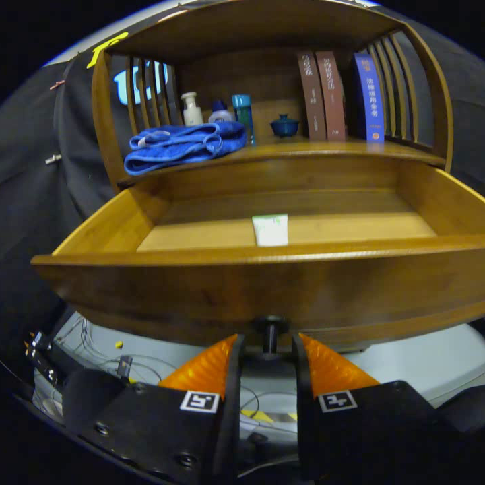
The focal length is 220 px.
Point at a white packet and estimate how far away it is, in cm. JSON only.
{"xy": [271, 230], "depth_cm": 30.4}
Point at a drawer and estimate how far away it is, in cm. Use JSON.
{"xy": [285, 283], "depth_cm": 11.3}
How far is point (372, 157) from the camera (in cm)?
24.5
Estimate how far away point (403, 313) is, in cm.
13.5
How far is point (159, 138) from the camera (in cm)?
26.7
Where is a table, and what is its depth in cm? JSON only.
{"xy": [306, 151], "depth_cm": 25.3}
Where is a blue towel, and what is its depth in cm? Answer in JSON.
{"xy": [185, 145], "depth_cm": 26.1}
